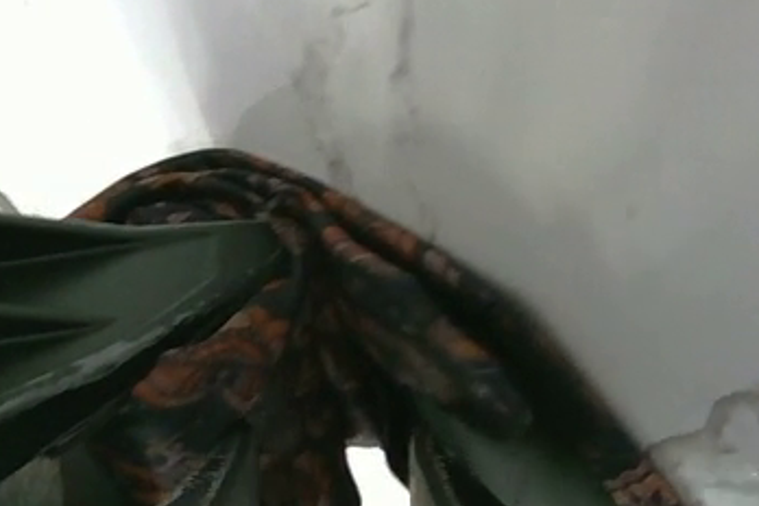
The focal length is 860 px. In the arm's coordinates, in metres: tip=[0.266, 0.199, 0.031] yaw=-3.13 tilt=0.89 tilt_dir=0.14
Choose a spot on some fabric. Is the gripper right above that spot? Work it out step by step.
Fabric: pixel (378, 319)
Spot straight below the gripper: (401, 401)
Gap right in the image ≈ -0.005 m
Gap up in the image ≈ 0.023 m
Image right, in the arm's axes = (cos(yaw), sin(yaw)) = (cos(-3.13), sin(-3.13)) = (-1.000, -0.012)
Image up, in the arm's axes = (-sin(yaw), cos(yaw)) = (0.012, -1.000)
Move = gap right × image right + gap up × image up = -0.005 × (-1.000, -0.012) + 0.023 × (0.012, -1.000) = (0.005, -0.023) m
Goal = tip + move = (0.266, 0.199) + (0.005, -0.023) = (0.271, 0.176) m
Distance to move = √(0.005² + (-0.023)²) = 0.024 m
Lined up (within 0.02 m)? 0.024 ≥ 0.02, so no
